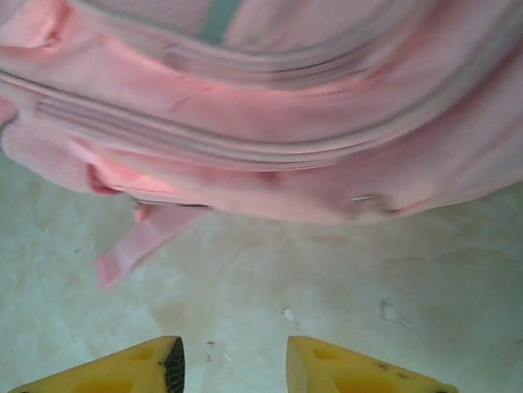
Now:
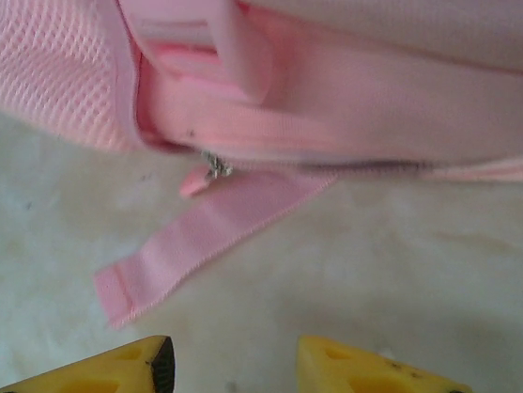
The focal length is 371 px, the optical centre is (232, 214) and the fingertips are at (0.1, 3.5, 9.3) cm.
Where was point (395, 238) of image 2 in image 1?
[289, 247]
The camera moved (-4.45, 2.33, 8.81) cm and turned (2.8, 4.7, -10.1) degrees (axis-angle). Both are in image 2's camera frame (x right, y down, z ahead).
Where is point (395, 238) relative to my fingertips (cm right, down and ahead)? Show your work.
In image 1: (289, 247)
Lens distortion: small
Without the rotation = (289, 247) rotated by (-2.8, -4.7, 10.1) degrees = (250, 272)
Disparity in x = 250 - 395 = -145 px
Pixels from centre = 250 - 232 = 18 px
Depth = (focal length * move right - pixels from centre * move ahead) / disparity = (371 * (-4.45) - 18 * 8.81) / (-145) = (-1650.95 - 158.58) / (-145) = -1809.53 / (-145) = 12.5 cm
Right of the camera = (x - centre x) * depth / focal length = (395 - 232) * 12.5 / 371 = 5.5 cm
Down from the camera = (y - centre y) * depth / focal length = (238 - 214) * 12.5 / 371 = 0.8 cm
Offset = (right, down, depth) - fingertips = (5.5, 0.8, 12.5) - (0.1, 3.5, 9.3) = (5.4, -2.7, 3.2) cm
If I closed now, would that point be between the fingertips? no
